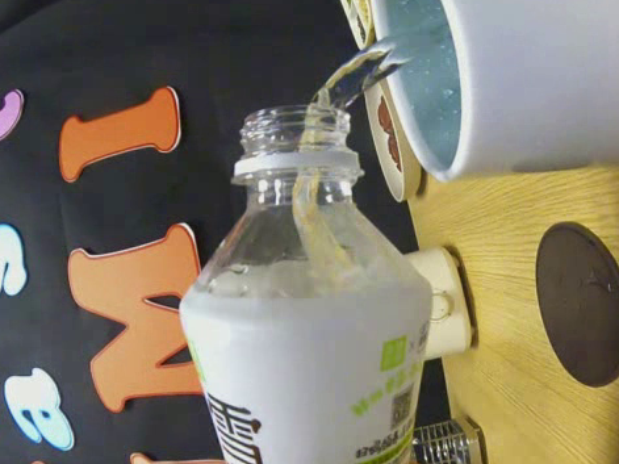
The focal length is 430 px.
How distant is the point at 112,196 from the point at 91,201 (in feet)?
0.174

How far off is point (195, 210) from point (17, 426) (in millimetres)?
796

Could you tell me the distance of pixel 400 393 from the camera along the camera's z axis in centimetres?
8.6

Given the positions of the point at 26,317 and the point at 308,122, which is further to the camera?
the point at 26,317

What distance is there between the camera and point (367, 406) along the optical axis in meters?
0.081

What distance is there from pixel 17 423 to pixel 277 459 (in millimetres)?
1122

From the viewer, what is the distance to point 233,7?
2.466 feet

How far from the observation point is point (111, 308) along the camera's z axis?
0.740 metres

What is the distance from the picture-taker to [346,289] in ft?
0.264

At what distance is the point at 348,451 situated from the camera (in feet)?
0.265

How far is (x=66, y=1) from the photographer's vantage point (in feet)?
2.772

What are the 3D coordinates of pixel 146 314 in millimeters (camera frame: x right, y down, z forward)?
(-296, 164, 726)

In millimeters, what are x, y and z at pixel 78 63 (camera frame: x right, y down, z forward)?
(-520, -455, 808)

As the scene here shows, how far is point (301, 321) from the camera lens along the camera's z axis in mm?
76

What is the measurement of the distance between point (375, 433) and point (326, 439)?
0.037ft

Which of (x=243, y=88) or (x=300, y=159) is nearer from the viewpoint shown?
(x=300, y=159)

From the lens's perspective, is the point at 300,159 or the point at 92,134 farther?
the point at 92,134

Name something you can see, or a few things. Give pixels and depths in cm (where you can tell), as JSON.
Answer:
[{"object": "white cup", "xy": [590, 70]}, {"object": "bottle", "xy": [314, 372], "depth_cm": 7.7}]
